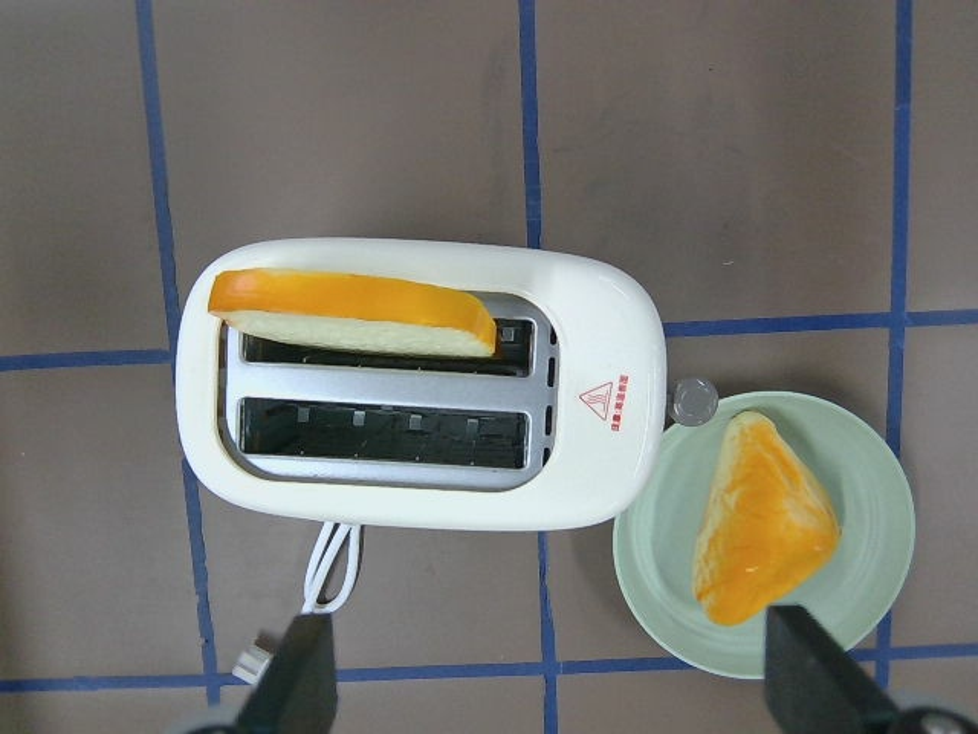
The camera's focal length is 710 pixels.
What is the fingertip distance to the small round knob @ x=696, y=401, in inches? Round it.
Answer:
8
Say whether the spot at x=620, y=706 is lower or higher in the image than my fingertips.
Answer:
lower
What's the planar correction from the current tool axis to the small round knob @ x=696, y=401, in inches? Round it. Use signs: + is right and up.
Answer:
[3, 1]
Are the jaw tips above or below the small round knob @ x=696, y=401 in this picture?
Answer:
below
